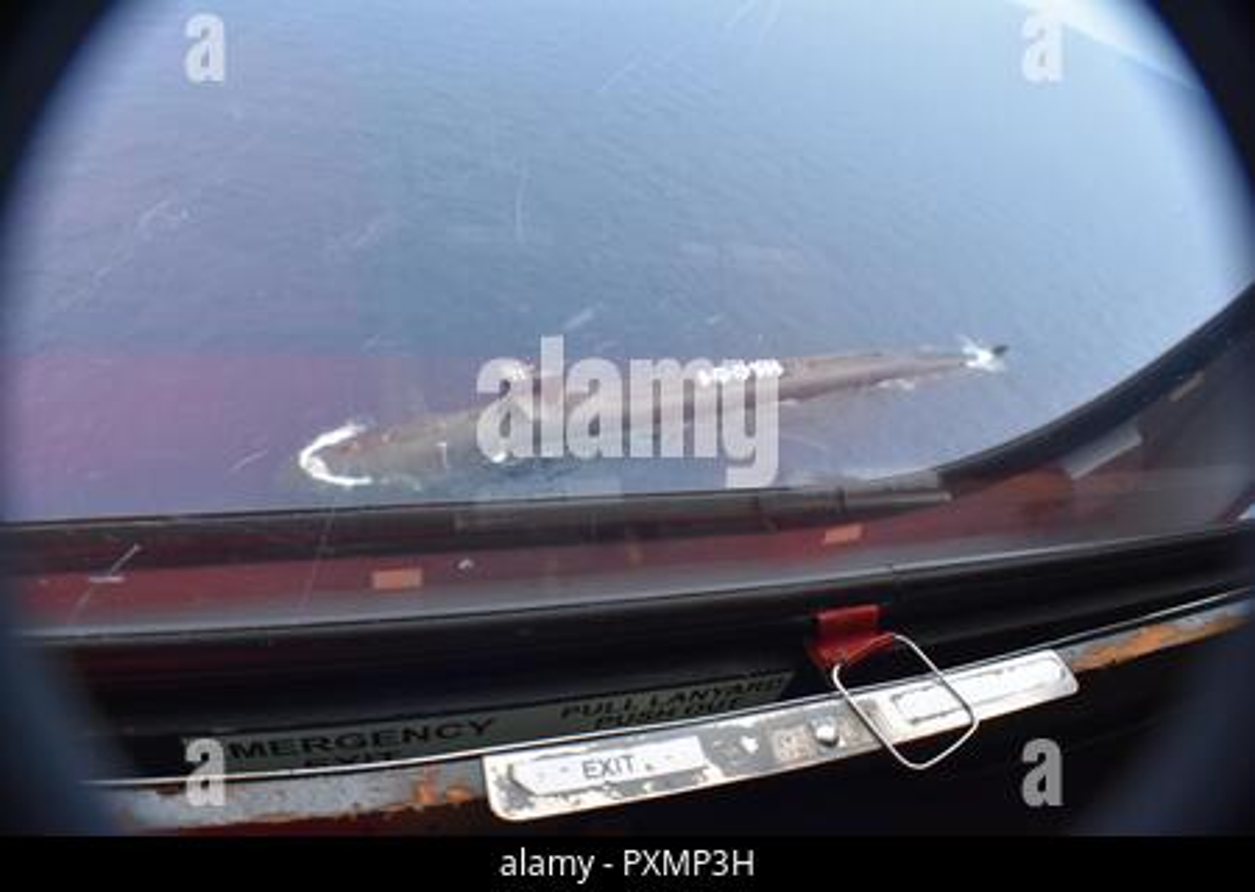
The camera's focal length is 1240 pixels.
(1) What's the camera depth reading for the metal latch at column 768, row 737 (cm)?
Solution: 46.1
(2) how far away is the metal latch at column 768, row 737 from the spot at column 1111, row 673
[cm]
Solution: 17.2
(3) If I'm looking through this camera, how far away is the spot at column 1203, row 360 (cm)?
Solution: 59.2
(4) What's the distance from my viewpoint to the spot at column 1050, row 511 (cm)?
Solution: 55.6
(5) The spot at column 963, row 684 is how far from the camera (cm)?
Solution: 49.1
(6) What's the camera depth reading for the spot at column 1111, row 673 (cm)?
Solution: 53.4
